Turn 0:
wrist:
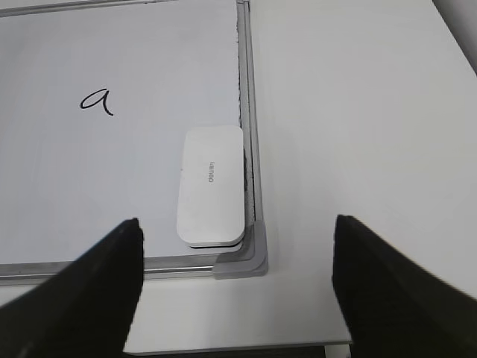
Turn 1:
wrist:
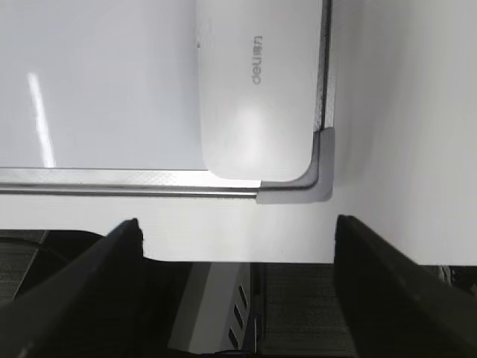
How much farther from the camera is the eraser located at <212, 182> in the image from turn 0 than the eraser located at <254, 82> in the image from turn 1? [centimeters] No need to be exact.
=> 14cm
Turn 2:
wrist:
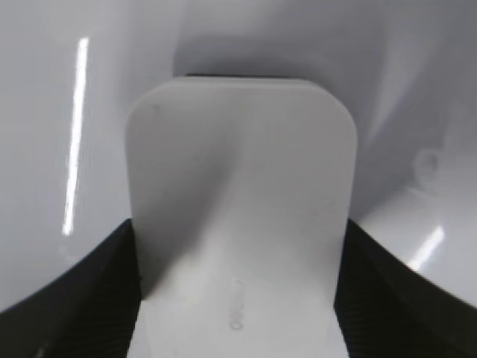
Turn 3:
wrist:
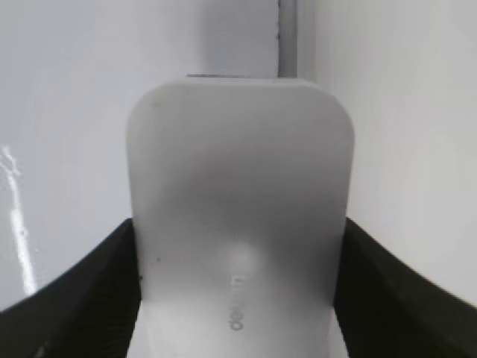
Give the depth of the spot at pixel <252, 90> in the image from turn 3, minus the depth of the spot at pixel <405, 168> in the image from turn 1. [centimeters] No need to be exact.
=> -15cm
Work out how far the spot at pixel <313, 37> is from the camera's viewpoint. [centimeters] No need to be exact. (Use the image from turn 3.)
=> About 28cm
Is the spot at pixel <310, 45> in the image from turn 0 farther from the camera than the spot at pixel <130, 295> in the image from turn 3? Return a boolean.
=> True
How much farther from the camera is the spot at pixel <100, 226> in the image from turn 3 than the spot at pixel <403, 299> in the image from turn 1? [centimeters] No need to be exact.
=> 23cm
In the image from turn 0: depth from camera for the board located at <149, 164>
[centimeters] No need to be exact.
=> About 40cm
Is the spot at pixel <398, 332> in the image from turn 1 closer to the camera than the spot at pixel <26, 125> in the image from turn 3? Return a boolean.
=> True
